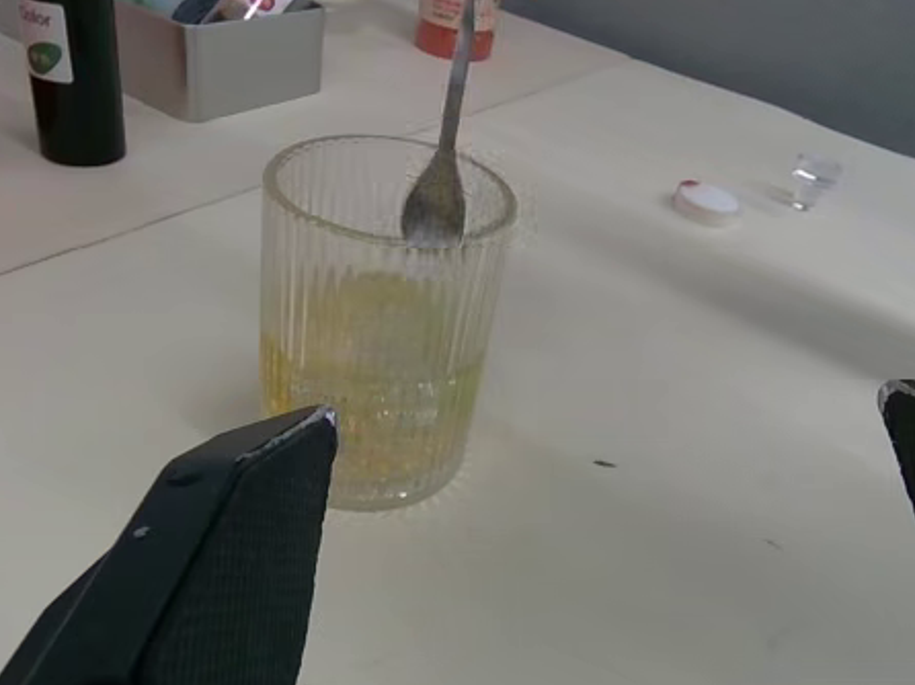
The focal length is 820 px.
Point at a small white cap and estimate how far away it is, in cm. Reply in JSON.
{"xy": [708, 204], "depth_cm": 47.9}
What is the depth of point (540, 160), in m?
0.512
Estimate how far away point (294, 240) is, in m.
0.204
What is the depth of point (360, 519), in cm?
24.9
